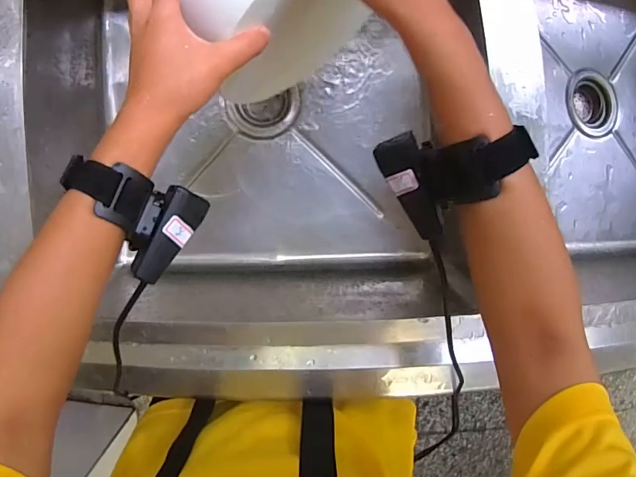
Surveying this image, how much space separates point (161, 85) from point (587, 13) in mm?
731

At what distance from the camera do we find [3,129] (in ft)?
1.398

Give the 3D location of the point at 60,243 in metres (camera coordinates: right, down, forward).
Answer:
(-0.144, 0.003, 0.240)

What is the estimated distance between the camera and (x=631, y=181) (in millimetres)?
692

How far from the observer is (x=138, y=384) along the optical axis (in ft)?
1.549

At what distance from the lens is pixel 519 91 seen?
1.426ft

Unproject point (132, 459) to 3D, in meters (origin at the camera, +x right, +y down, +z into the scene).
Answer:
(-0.199, 0.254, 0.464)

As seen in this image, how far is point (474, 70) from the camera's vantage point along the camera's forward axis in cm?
25.6

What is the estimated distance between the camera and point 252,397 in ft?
1.638

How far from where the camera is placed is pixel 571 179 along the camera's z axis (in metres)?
0.687

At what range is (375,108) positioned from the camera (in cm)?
67.5

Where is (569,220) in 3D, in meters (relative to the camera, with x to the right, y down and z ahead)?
(0.418, -0.028, 0.700)

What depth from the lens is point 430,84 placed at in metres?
0.269

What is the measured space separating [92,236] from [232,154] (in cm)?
44.4
